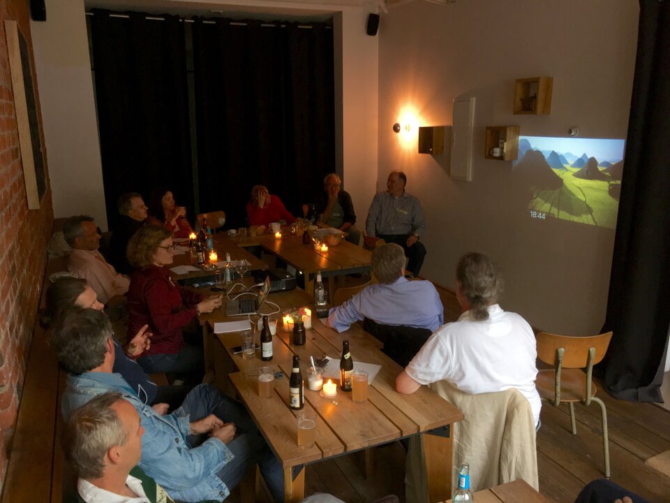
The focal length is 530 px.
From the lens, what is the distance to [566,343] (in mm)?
2709

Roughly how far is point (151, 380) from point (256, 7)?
177 inches

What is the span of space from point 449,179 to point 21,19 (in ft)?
13.5

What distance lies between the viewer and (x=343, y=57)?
6.53 metres

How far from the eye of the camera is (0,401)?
1.81 metres

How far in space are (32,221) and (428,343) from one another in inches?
106

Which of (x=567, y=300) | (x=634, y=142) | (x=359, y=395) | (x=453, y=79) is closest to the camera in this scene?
(x=359, y=395)

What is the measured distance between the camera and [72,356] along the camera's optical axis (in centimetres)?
192

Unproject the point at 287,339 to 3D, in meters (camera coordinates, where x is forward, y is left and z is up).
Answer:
(2.80, 0.25, -0.46)

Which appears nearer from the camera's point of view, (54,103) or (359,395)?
(359,395)

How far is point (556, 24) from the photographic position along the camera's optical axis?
4.20 metres

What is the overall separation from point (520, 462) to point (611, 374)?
79.9 inches

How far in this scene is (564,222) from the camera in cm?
429

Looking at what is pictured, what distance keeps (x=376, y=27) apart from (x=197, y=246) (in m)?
3.77

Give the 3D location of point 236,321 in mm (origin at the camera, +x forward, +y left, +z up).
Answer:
(3086, 572, -402)

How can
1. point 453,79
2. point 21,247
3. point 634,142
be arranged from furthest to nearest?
1. point 453,79
2. point 634,142
3. point 21,247

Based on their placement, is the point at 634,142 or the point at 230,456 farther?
the point at 634,142

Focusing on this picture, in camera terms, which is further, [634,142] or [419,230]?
[419,230]

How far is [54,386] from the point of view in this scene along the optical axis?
7.69 ft

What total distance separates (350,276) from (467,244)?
4.86 feet

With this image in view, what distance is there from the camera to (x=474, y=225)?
17.6 ft

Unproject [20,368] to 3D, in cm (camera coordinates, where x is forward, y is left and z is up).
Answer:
(224, 132, -49)

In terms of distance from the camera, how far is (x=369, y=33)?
655cm
